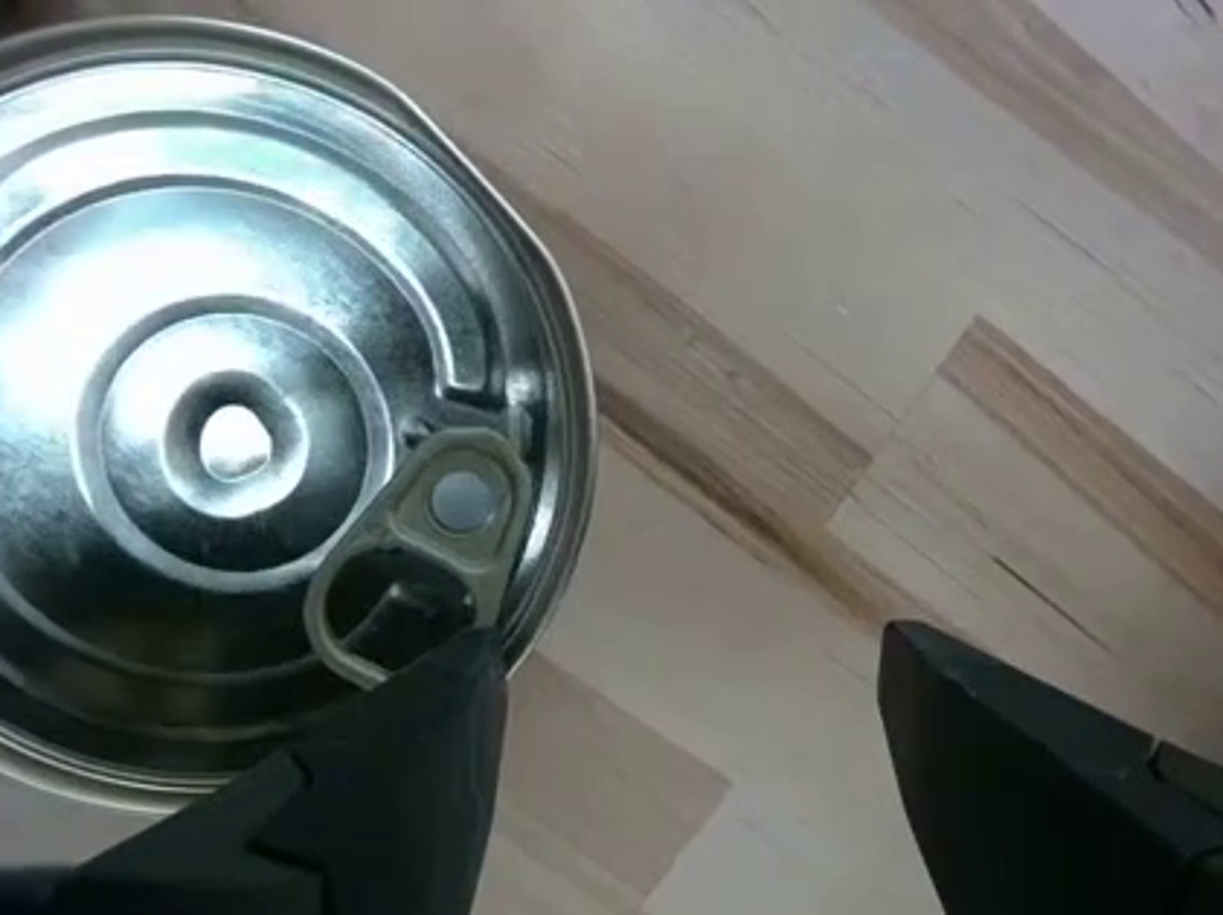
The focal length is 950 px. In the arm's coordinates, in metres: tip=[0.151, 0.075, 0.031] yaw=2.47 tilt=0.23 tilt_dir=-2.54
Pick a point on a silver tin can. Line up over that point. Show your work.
Silver tin can: pixel (172, 402)
Spot straight below the gripper: (666, 588)
Gap right in the image ~ -0.075 m
Gap up in the image ~ 0.030 m
Image right, in the arm's axes = (cos(yaw), sin(yaw)) = (cos(2.47), sin(2.47)) = (-0.783, 0.622)
Image up, in the arm's axes = (-sin(yaw), cos(yaw)) = (-0.622, -0.783)
Move = gap right * image right + gap up * image up = -0.075 * (-0.783, 0.622) + 0.030 * (-0.622, -0.783) = (0.040, -0.070) m
Target = tip + move = (0.151, 0.075) + (0.040, -0.070) = (0.191, 0.005) m
Length of the move = sqrt(0.040**2 + (-0.070)**2) = 0.081 m
Lined up before the move (within 0.02 m)? 0.081 >= 0.02, so no
